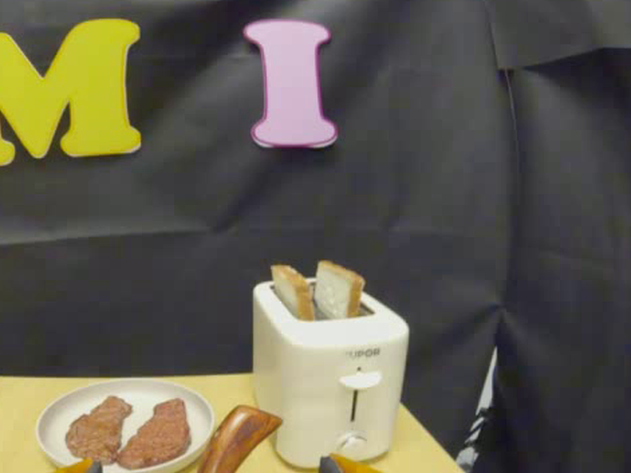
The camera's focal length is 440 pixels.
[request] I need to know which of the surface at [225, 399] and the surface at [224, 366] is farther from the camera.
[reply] the surface at [224, 366]
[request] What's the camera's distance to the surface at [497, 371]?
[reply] It's 93.4 centimeters away.
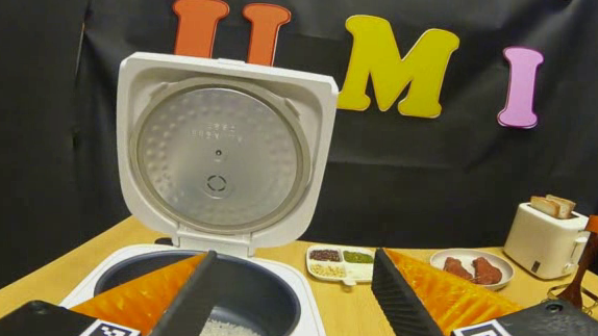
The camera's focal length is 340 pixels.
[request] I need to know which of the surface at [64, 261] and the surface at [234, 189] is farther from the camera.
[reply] the surface at [64, 261]
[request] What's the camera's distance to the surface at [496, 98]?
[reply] It's 85.1 centimeters away.
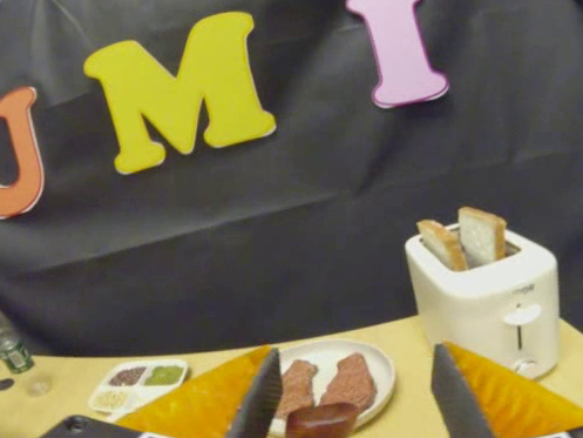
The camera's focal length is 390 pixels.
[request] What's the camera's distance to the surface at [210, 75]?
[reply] It's 69.7 centimeters away.
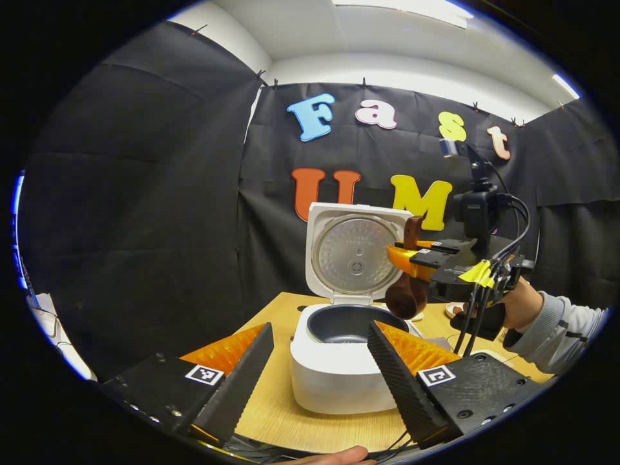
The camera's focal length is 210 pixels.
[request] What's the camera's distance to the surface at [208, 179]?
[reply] It's 77.7 centimeters away.
